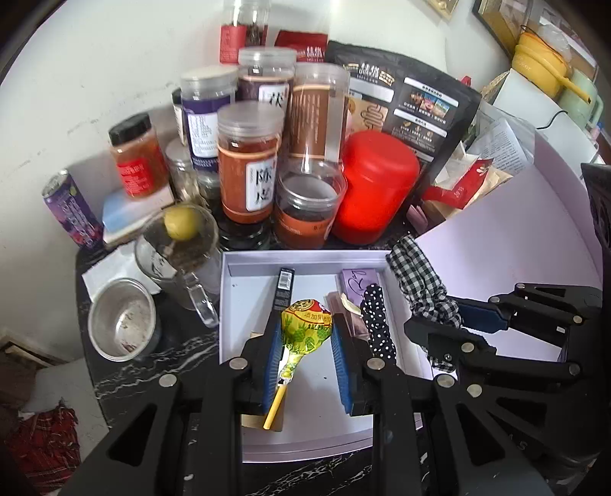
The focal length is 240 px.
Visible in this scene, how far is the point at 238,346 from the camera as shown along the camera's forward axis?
9.83 inches

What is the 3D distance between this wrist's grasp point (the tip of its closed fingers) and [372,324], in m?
0.138

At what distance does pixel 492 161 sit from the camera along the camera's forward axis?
28.4 cm

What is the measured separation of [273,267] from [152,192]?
0.199 metres

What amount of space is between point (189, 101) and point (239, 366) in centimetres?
22.3

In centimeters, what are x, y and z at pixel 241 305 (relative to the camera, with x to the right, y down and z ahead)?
(-7.7, 5.9, 27.8)

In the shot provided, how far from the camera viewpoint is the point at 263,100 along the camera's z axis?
189 mm

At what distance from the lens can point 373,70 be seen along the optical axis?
0.243 m

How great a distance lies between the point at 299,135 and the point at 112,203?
0.940 ft

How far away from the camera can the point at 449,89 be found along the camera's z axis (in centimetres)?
21.8

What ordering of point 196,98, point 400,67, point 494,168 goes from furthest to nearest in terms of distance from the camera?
point 494,168 → point 400,67 → point 196,98

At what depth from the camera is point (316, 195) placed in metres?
0.251

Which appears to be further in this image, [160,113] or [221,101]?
[160,113]

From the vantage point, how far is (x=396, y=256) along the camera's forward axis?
135 millimetres

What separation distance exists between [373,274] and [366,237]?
0.194ft

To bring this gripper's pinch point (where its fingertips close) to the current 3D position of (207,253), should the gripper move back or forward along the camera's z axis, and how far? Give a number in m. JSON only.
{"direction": "forward", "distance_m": 0.063}

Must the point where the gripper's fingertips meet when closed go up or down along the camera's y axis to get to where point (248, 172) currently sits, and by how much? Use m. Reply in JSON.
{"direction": "up", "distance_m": 0.109}

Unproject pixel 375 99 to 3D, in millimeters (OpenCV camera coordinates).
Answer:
(103, -231, 272)

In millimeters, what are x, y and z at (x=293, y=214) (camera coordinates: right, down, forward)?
(-13, -51, 267)

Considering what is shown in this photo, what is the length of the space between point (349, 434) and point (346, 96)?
0.367 metres

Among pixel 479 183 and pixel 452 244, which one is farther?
pixel 479 183

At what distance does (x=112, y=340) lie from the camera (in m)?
0.202

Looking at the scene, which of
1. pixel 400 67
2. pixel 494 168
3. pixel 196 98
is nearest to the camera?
pixel 196 98

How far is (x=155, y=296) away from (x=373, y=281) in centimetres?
29.7

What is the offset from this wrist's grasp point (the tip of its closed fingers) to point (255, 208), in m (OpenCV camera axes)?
(-0.050, -0.086, 0.102)

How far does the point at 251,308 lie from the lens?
27.8 centimetres
